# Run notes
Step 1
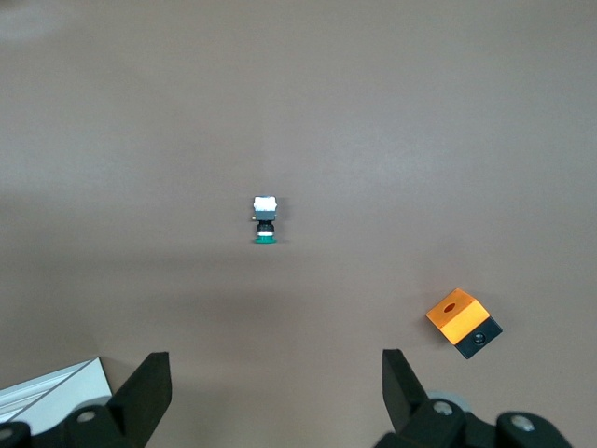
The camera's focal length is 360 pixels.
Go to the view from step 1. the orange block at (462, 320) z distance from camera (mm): 540
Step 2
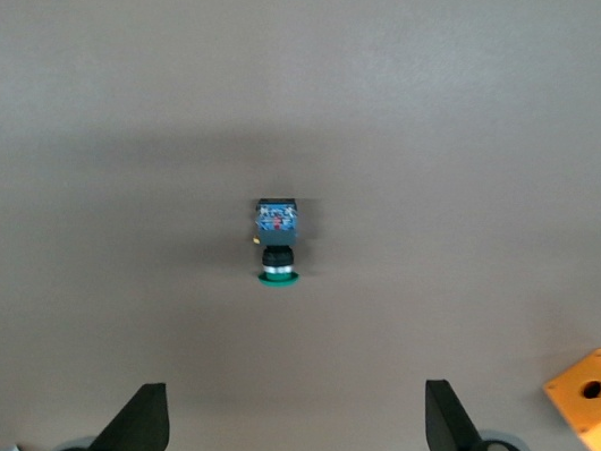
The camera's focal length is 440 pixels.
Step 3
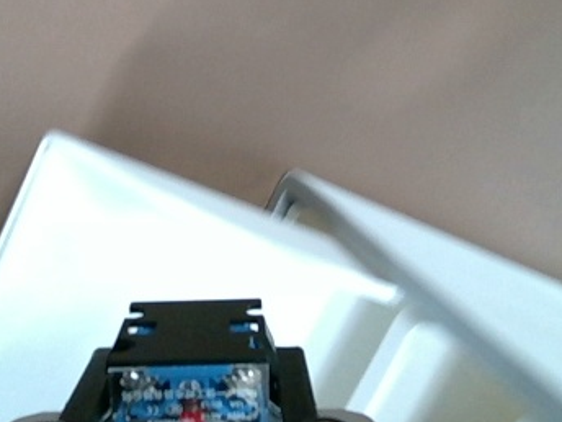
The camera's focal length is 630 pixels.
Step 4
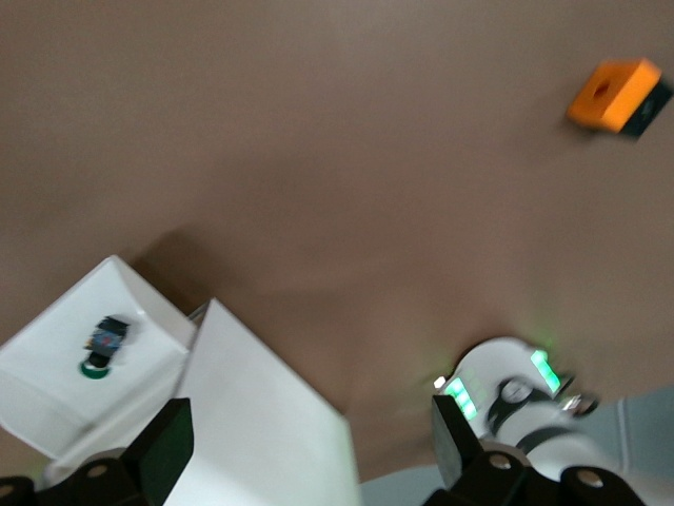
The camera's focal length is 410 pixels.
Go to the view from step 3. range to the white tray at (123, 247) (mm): 293
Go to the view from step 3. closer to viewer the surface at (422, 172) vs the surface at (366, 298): surface at (366, 298)
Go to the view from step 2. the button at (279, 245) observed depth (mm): 393
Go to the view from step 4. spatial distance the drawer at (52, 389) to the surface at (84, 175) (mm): 311
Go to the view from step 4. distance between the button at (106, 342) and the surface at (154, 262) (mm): 129
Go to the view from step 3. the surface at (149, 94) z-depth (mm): 336
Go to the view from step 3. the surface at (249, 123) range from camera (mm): 363
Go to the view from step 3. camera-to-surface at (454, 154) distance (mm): 419
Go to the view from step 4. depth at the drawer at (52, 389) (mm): 582
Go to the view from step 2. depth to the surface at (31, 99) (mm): 406
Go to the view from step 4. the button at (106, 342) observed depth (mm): 537
